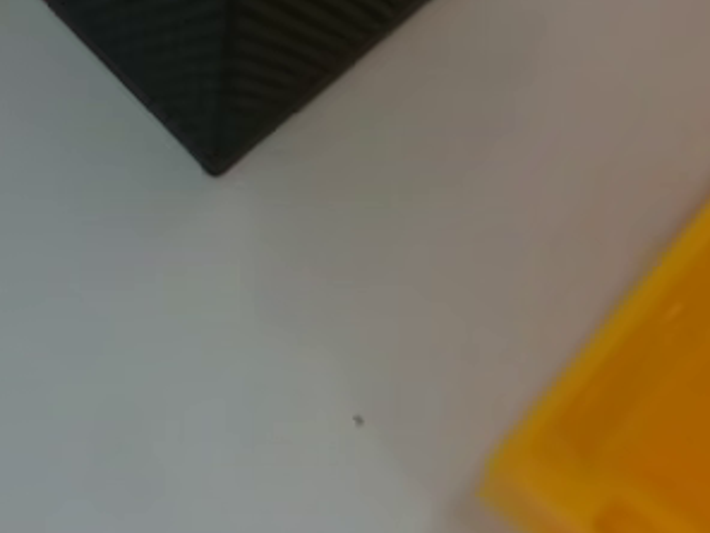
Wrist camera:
Question: the depth at the spot at pixel (x=615, y=140)?
Answer: 10.1 inches

Question: Range to the spot at pixel (x=109, y=147)?
Answer: 9.6 inches

Question: Report the depth value at the spot at pixel (x=253, y=512).
Answer: 8.9 inches

Question: At what distance from the camera does the spot at pixel (x=440, y=423) appear?
Answer: 9.3 inches

Question: how far away is the spot at pixel (x=605, y=157) from the camera in this shot
Answer: 10.0 inches

Question: Give the depth of the spot at pixel (x=591, y=66) relative to the camera.
Answer: 10.2 inches

Question: How far away from the viewer does the spot at pixel (x=550, y=188) sit?
Answer: 9.9 inches

Question: The spot at pixel (x=591, y=66) to the spot at pixel (x=550, y=188), how far?
Answer: 0.9 inches

